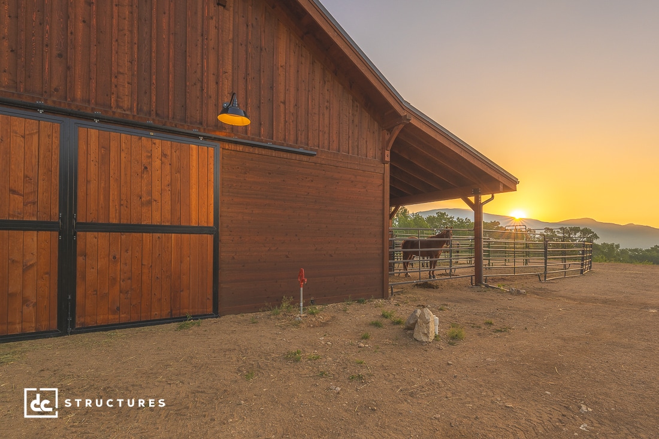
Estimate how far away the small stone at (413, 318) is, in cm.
425.6
